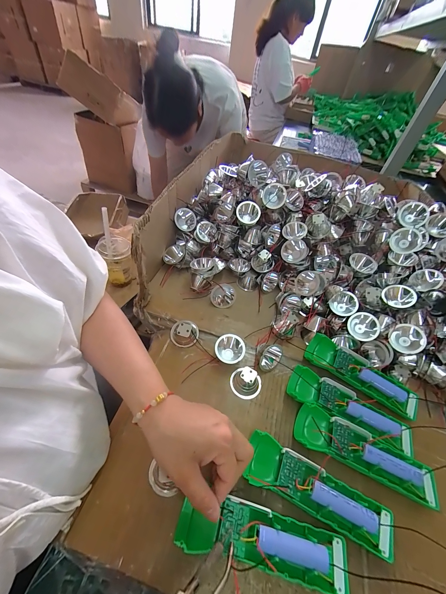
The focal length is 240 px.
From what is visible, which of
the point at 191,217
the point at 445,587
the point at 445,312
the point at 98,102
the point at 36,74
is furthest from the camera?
the point at 36,74

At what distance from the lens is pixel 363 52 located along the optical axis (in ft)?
2.635

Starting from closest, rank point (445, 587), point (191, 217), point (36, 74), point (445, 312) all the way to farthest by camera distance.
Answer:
point (445, 587)
point (445, 312)
point (191, 217)
point (36, 74)

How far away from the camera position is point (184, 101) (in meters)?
0.581

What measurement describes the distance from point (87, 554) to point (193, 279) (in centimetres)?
33.3

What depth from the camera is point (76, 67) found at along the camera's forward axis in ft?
3.002

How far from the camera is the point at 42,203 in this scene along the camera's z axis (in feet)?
0.770

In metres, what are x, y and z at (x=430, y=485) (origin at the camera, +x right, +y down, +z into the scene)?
(0.225, 0.204, 0.258)

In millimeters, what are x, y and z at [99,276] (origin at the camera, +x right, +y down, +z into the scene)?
(-140, -23, 271)

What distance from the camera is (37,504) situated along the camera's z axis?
0.175m

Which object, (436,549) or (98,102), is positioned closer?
(436,549)

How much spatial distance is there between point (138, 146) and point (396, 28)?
106.9 cm

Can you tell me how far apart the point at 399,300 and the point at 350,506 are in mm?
272

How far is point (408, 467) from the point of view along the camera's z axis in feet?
0.856

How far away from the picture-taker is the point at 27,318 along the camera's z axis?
0.164m

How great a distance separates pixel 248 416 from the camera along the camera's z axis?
1.023 ft

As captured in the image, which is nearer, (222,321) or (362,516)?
(362,516)

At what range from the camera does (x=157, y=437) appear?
0.217 metres

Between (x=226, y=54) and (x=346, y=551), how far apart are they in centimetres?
167.5

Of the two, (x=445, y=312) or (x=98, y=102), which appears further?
(x=98, y=102)

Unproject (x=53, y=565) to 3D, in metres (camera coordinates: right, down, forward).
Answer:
(-0.154, 0.244, 0.217)

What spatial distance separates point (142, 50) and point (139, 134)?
0.524 meters

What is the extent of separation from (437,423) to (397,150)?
24.76 inches
